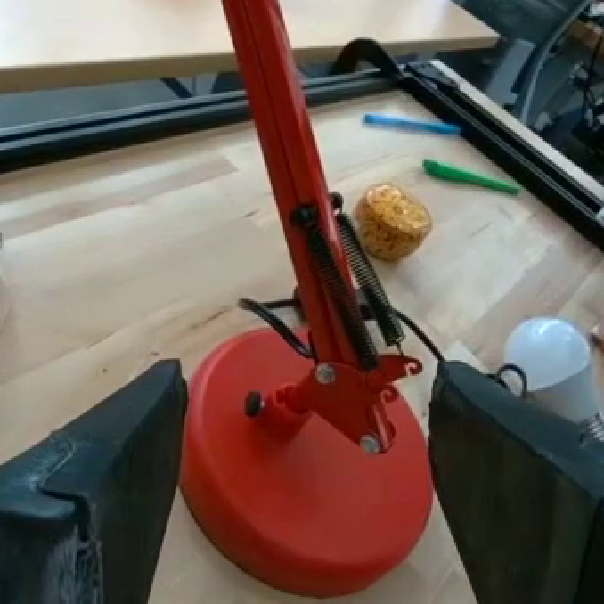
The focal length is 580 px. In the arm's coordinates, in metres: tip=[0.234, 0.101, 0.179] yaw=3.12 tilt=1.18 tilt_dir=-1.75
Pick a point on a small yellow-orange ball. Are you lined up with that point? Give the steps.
Small yellow-orange ball: at (392, 225)
Where the gripper would land if lowered straight down: below the image
Gap right in the image ~ 0.163 m
Gap up in the image ~ 0.302 m
Image right, in the arm's axes = (cos(yaw), sin(yaw)) = (cos(3.12), sin(3.12)) = (-1.000, 0.022)
Image up, in the arm's axes = (-sin(yaw), cos(yaw)) = (-0.022, -1.000)
Move = gap right * image right + gap up * image up = 0.163 * (-1.000, 0.022) + 0.302 * (-0.022, -1.000) = (-0.170, -0.298) m
New position = tip + move = (0.234, 0.101) + (-0.170, -0.298) = (0.064, -0.197) m
Distance to move = sqrt((-0.170)**2 + (-0.298)**2) = 0.343 m
Lined up (within 0.02 m)? 0.343 >= 0.02, so no
